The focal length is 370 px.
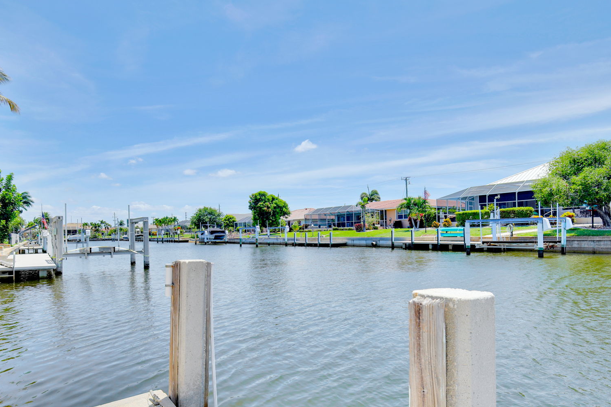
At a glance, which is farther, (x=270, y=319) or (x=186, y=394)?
(x=270, y=319)

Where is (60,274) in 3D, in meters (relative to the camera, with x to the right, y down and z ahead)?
(-11.83, 3.48, 17.66)

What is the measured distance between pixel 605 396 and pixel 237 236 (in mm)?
73286

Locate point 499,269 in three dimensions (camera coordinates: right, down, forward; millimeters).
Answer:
(9842, 3419, 18714)

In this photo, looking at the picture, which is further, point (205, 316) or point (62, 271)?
point (62, 271)

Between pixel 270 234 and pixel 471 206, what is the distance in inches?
1330

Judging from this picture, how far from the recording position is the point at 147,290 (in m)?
13.9

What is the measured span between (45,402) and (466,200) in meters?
55.8

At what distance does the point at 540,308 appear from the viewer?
9807 mm

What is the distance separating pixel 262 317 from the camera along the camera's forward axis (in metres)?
9.37

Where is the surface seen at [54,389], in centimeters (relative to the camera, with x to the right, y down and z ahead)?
(-350, 260, 499)

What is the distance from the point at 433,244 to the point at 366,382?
29.6m

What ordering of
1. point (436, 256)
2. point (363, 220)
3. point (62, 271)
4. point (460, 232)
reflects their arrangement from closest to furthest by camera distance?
point (62, 271) → point (436, 256) → point (460, 232) → point (363, 220)

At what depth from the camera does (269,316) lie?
9.44m

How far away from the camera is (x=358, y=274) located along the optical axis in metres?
18.3

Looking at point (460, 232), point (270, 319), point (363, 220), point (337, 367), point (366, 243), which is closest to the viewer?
point (337, 367)

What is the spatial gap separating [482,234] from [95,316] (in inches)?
1370

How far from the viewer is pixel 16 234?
4290cm

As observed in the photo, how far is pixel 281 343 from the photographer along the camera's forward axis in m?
7.09

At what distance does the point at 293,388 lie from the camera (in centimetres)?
507

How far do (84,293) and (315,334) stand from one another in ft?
32.2

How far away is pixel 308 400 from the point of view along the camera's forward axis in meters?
4.72

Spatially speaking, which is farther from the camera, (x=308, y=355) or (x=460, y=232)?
(x=460, y=232)
